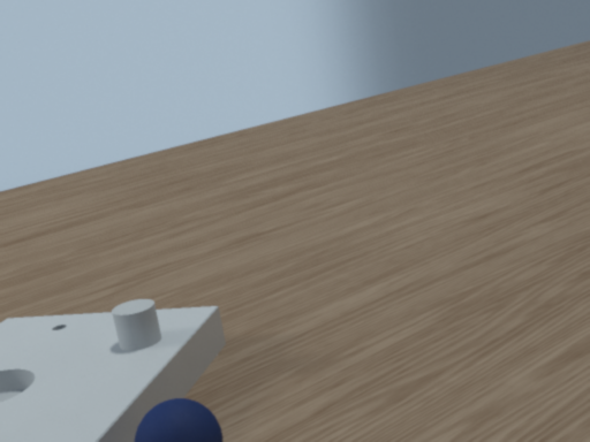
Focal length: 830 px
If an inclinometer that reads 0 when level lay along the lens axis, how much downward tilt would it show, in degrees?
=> roughly 14°
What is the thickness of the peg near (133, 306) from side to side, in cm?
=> roughly 1.7 centimeters
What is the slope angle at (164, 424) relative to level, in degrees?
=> roughly 35°
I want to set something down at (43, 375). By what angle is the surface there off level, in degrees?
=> roughly 0°
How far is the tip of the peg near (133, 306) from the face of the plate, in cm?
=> roughly 1.5 centimeters
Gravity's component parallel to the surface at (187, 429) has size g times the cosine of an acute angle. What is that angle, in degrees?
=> roughly 40°
